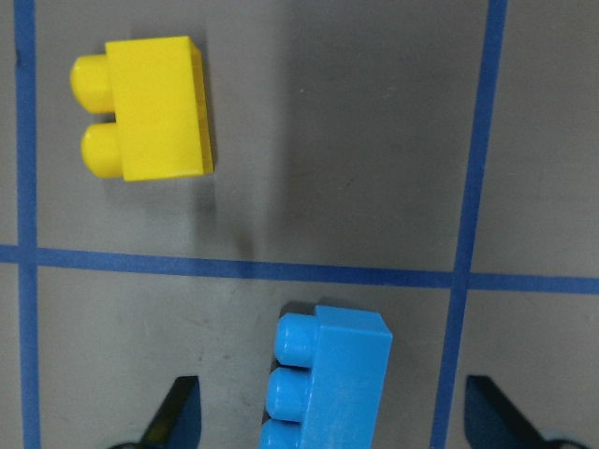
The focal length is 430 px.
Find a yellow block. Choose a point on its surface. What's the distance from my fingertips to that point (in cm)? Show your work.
Where the fingertips would meet: pixel (335, 381), depth ≈ 16.0 cm
Yellow block: pixel (146, 79), depth ≈ 19.2 cm
Ahead = object depth - fingertip depth = 19.2 - 16.0 = 3.2 cm
Right of the fingertips ≈ -8.1 cm
Down from the fingertips ≈ -12.2 cm
Straight-line distance = √(ahead² + right² + down²) = √(3.2² + (-8.1)² + (-12.2)²) = 15.0 cm
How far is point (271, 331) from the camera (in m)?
0.247
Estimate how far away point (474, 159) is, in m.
0.237
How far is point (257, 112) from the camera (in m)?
0.226
